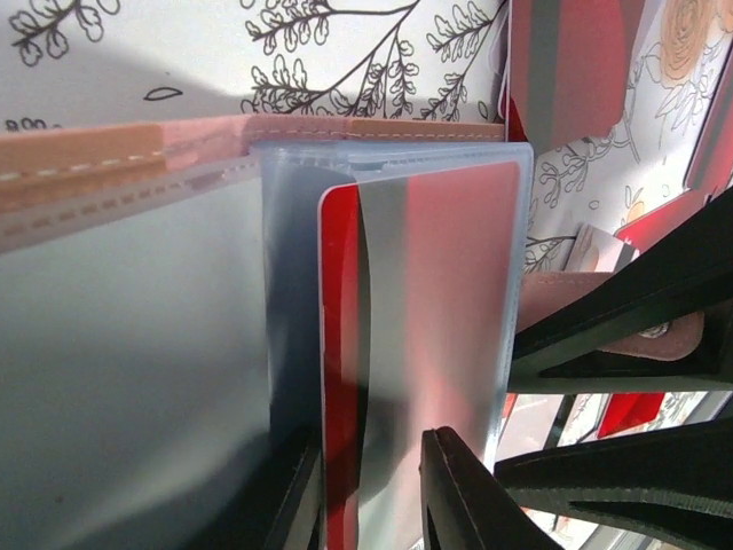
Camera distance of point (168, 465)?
Depth: 8 cm.

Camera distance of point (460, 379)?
Depth: 11 cm.

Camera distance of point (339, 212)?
Depth: 8 cm.

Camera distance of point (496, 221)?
Depth: 10 cm.

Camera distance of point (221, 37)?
Depth: 7 cm.

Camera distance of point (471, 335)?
Depth: 11 cm.

